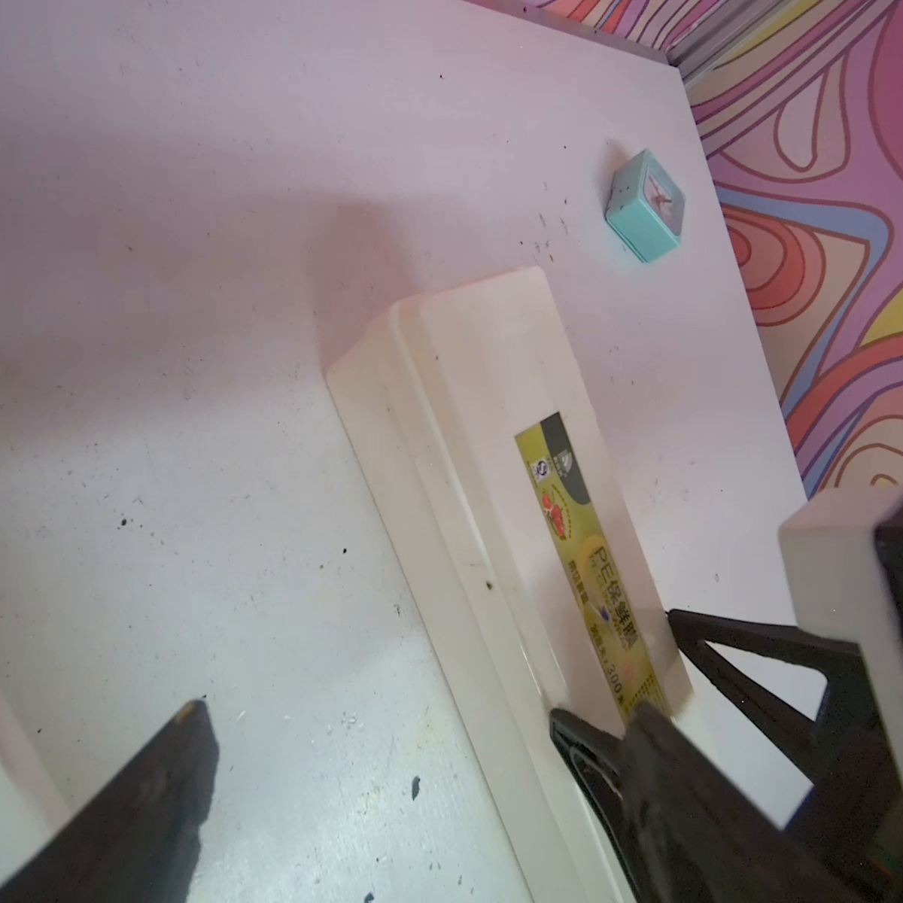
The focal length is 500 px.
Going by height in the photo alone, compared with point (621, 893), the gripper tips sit higher.
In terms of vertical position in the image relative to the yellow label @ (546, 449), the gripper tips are further down.
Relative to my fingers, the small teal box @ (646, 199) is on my right.
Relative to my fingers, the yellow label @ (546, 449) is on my right.
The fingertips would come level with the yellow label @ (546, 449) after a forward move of 12.9 centimeters.
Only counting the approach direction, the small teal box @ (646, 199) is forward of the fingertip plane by 37.2 centimeters.
